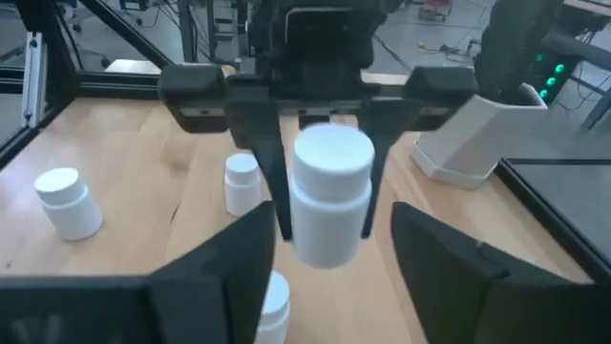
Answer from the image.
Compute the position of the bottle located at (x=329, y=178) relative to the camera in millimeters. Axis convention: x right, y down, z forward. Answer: 11, 3, 128
